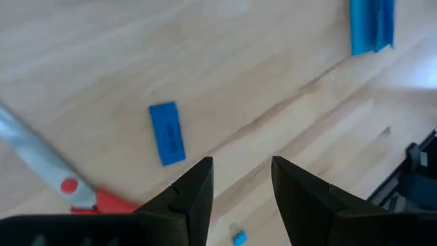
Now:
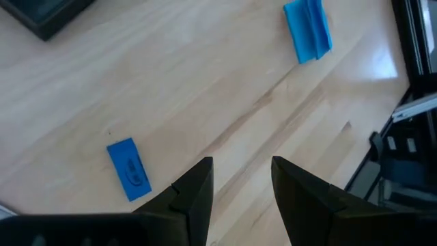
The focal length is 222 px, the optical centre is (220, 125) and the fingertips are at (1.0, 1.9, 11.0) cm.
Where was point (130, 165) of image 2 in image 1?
[169, 130]
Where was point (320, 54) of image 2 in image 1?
[379, 47]
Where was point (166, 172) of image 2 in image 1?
[201, 144]
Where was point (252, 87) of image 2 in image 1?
[299, 72]
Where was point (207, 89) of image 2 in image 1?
[255, 66]
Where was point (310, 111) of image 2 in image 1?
[352, 109]
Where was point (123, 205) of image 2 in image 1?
[156, 168]
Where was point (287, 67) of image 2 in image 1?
[339, 56]
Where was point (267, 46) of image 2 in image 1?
[323, 31]
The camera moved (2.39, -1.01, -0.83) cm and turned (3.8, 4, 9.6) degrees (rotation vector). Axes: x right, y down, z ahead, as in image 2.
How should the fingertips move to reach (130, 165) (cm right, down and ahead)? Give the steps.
Same point in image 1: (169, 130)
Lens distortion: small
Without the rotation = (169, 130) rotated by (-3.8, -4, -9.6) degrees = (155, 155)
Disparity in x = 155 − 130 = 25 px
Pixels from centre = 155 − 220 = -65 px
Depth = (focal length × move right − pixels from centre × move ahead) / disparity = (222 × 2.39 − (-65) × (-0.83)) / 25 = (530.58 − 53.95) / 25 = 476.63 / 25 = 19.1 cm
Right of the camera = (x − centre x) × depth / focal length = (130 − 220) × 19.1 / 222 = -7.7 cm
Down from the camera = (y − centre y) × depth / focal length = (165 − 125) × 19.1 / 222 = 3.4 cm
From the fingertips = (right, down, depth) − fingertips = (-7.7, 3.4, 19.1) − (1.0, 1.9, 11.0) = (-8.7, 1.5, 8.1) cm
Between the fingers? no
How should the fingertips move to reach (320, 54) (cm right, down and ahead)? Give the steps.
Same point in image 1: (379, 47)
Lens distortion: small
Without the rotation = (379, 47) rotated by (-3.8, -4, -9.6) degrees = (341, 44)
Disparity in x = 341 − 320 = 21 px
Pixels from centre = 341 − 220 = 121 px
Depth = (focal length × move right − pixels from centre × move ahead) / disparity = (222 × 2.39 − 121 × (-0.83)) / 21 = (530.58 − (-100.43)) / 21 = 631.01 / 21 = 30.0 cm
Right of the camera ≈ 13.7 cm
Down from the camera ≈ -9.7 cm
From the fingertips = (right, down, depth) − fingertips = (13.7, -9.7, 30.0) − (1.0, 1.9, 11.0) = (12.7, -11.6, 19.0) cm
Between the fingers? no
